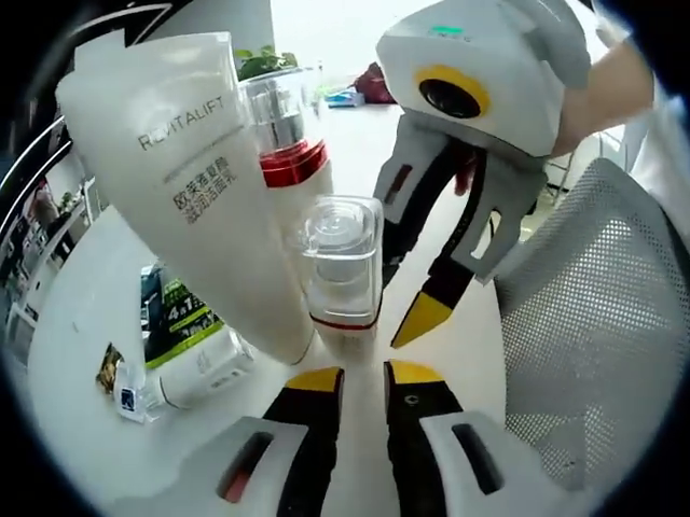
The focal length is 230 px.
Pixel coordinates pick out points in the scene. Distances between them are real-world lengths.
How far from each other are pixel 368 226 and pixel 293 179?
0.138 feet

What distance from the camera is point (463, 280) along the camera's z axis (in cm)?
10.5

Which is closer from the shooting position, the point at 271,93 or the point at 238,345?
the point at 271,93

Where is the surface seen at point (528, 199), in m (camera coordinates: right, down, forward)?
(0.086, -0.028, 0.082)

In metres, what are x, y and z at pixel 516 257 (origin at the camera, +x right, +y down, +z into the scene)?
(0.159, 0.000, 0.174)

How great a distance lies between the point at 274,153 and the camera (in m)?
0.082

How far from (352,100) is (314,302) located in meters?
0.964

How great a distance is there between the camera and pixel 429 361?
0.147m

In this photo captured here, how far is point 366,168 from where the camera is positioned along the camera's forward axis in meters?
0.357

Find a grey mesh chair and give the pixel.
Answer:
(588,334)

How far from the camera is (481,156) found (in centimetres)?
9.5

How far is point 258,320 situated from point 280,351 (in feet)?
0.110

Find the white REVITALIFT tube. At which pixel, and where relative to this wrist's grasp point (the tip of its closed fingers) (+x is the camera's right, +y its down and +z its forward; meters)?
[199,183], offset (-0.036, -0.070, -0.077)

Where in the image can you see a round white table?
(97,323)

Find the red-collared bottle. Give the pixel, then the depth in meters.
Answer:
(289, 140), 0.085 meters

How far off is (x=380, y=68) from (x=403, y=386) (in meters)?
1.207

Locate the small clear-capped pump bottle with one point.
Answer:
[343,275]

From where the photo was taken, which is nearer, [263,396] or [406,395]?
[406,395]

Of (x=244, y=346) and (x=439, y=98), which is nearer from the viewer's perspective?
(x=439, y=98)

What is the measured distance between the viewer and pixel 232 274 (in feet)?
0.212

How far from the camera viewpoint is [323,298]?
3.12 inches

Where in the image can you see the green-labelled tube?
[189, 350]

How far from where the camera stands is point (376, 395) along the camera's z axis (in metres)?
0.134
